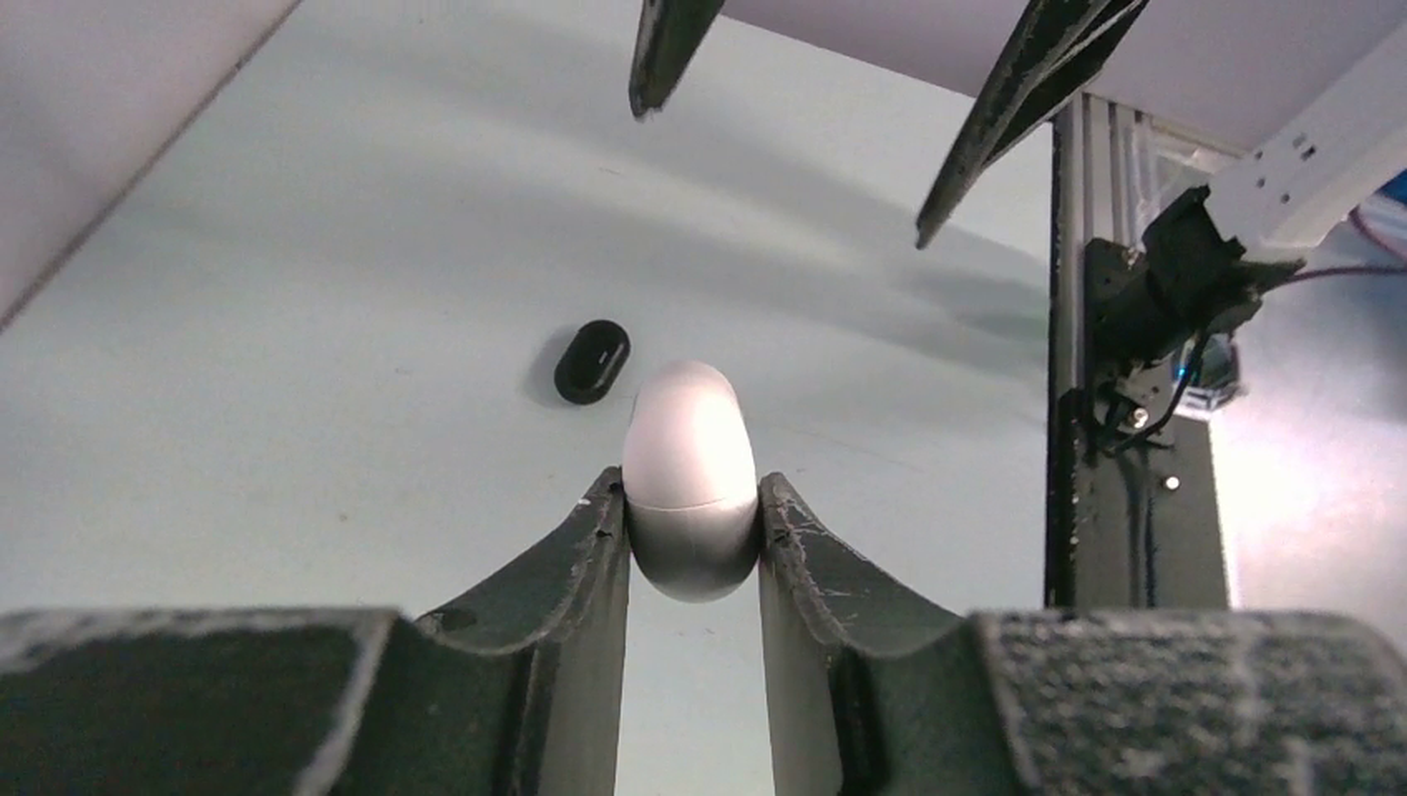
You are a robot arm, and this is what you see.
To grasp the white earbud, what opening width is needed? 0.023 m
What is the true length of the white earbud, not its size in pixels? 0.045 m
